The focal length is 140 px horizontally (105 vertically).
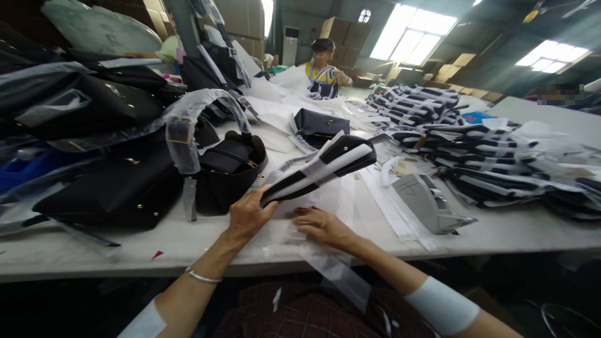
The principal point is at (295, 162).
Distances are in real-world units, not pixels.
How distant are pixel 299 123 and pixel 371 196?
1.522 feet

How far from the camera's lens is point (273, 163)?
1.738 feet

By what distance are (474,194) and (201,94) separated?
0.891 m

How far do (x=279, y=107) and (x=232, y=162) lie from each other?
0.550 m

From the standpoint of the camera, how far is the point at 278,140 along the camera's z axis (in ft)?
2.077

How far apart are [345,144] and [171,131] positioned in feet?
0.914

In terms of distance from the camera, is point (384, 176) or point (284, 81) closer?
point (384, 176)

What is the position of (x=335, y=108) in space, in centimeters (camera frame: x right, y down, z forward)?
(27.8, -50.6, 101.2)

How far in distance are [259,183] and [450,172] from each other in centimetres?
74.6

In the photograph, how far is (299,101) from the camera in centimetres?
87.7

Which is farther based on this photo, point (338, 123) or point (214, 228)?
point (338, 123)

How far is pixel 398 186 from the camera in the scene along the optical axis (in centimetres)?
50.9

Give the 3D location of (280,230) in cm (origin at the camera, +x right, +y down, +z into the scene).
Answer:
(-3.8, 21.4, 34.6)

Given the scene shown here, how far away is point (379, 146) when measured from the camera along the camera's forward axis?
744mm

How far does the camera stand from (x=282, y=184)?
0.310 meters

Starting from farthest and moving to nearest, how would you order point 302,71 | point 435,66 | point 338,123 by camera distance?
point 435,66 → point 302,71 → point 338,123

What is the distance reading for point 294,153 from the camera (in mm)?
591

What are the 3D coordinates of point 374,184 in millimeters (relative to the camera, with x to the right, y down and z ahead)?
(282, 101, 523)

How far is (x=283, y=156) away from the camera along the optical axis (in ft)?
1.911

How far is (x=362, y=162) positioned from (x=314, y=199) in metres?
0.233

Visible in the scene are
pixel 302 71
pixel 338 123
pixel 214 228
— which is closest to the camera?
pixel 214 228

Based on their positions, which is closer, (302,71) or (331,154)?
(331,154)

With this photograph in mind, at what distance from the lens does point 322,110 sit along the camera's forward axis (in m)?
0.901
